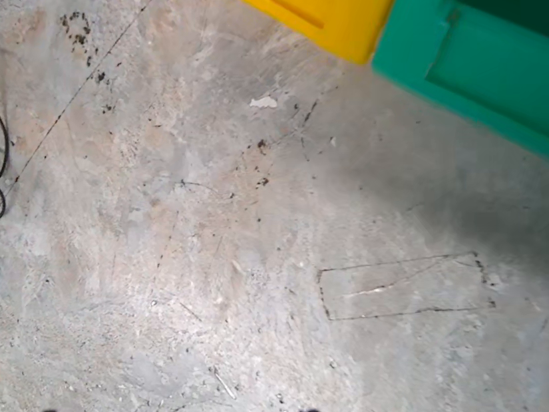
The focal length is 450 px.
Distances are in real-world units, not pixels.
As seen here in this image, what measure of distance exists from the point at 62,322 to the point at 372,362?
15.4 centimetres

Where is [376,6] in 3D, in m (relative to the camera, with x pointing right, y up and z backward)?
(0.026, 0.051, -0.129)

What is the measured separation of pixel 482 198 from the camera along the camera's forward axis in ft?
0.560

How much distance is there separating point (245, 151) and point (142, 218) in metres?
0.060

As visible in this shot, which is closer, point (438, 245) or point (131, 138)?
point (438, 245)

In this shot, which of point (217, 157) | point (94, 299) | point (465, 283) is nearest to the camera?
point (465, 283)

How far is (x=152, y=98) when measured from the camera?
20.1 cm

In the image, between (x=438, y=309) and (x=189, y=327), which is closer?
(x=438, y=309)

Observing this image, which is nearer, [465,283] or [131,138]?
[465,283]

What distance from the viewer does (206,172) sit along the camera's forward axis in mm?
197

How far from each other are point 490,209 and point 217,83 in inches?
4.30

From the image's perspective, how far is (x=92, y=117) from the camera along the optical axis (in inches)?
8.33

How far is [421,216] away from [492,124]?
0.046 m

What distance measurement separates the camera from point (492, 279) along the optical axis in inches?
6.78

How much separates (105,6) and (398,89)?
139mm

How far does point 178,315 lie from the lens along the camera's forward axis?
20.6cm

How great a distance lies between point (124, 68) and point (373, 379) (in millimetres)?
164

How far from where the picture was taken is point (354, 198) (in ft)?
0.596

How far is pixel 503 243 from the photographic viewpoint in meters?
0.170

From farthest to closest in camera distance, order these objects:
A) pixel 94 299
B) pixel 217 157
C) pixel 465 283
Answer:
pixel 94 299 → pixel 217 157 → pixel 465 283

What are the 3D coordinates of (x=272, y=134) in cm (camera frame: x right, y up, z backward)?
(-0.2, 2.8, -18.8)

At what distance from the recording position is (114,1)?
203 millimetres

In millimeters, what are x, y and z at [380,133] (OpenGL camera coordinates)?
(36, 26, -177)
